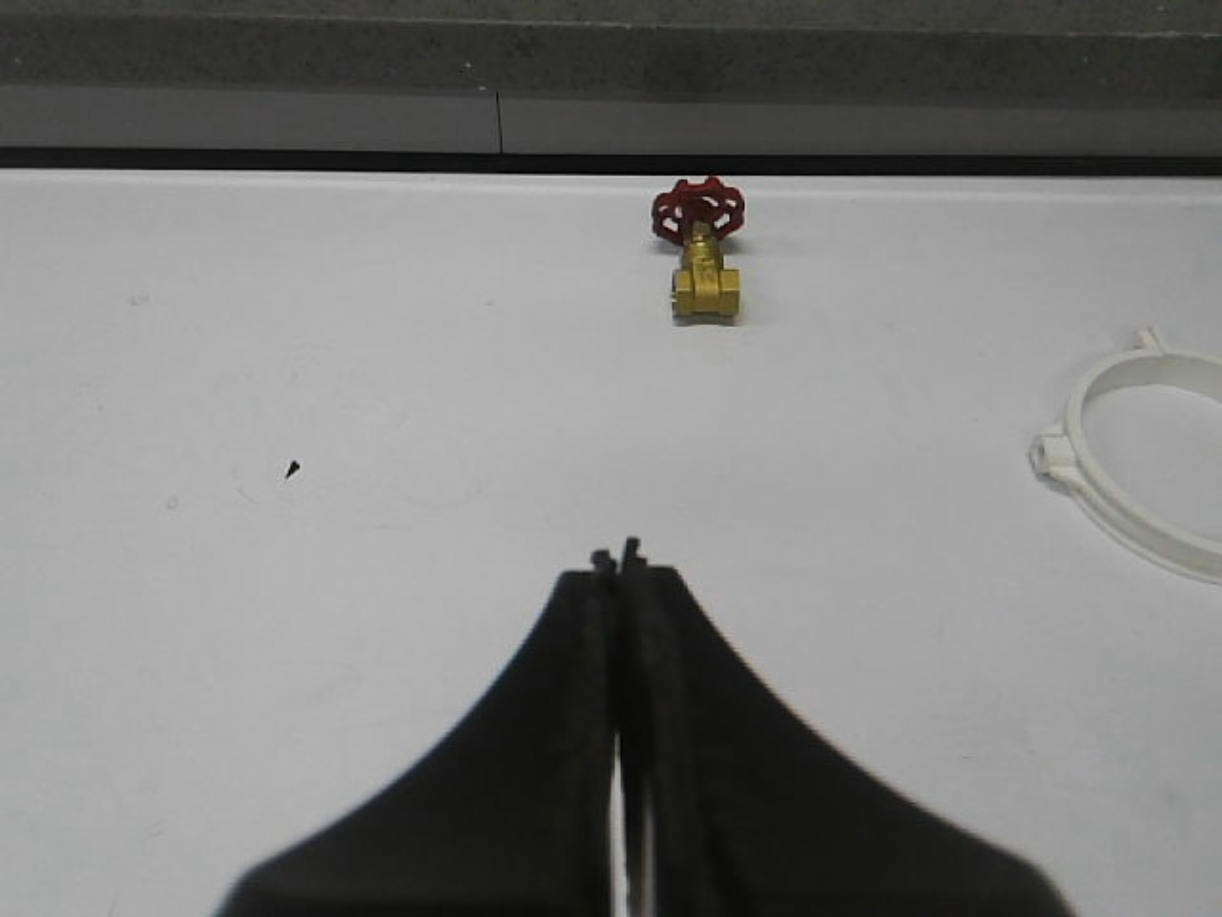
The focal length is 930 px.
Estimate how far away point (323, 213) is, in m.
0.543
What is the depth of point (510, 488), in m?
0.420
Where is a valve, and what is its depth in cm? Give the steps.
Position in the image: (694, 214)
Opposite edges: (697, 184), (697, 319)
Apparent size = 319 - 184 = 135 px
Real size ≈ 7.1 cm
Distance = focal length * real size / apparent size = 930 * 7.1 / 135 = 48.9 cm
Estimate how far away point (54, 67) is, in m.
0.516
